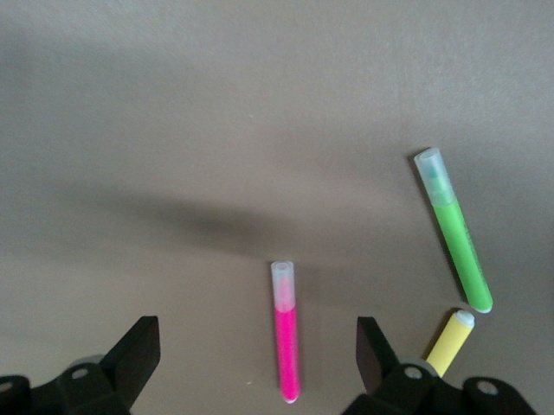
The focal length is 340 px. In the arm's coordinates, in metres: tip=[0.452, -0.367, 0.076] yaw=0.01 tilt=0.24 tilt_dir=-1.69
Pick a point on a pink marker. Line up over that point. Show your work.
Pink marker: pixel (286, 333)
Spot straight below the gripper: (268, 260)
Gap right in the picture ≈ 0.013 m
Gap up in the picture ≈ -0.059 m
Picture right, in the arm's axes = (cos(yaw), sin(yaw)) = (cos(0.01), sin(0.01)) = (1.000, 0.010)
Picture up, in the arm's axes = (-sin(yaw), cos(yaw)) = (-0.010, 1.000)
Move = gap right × picture right + gap up × picture up = 0.013 × (1.000, 0.010) + (-0.059) × (-0.010, 1.000) = (0.014, -0.059) m
New position = tip + move = (0.452, -0.367) + (0.014, -0.059) = (0.466, -0.426) m
Distance to move = √(0.014² + (-0.059)²) = 0.061 m
Already lined up (within 0.02 m)? 0.061 ≥ 0.02, so no
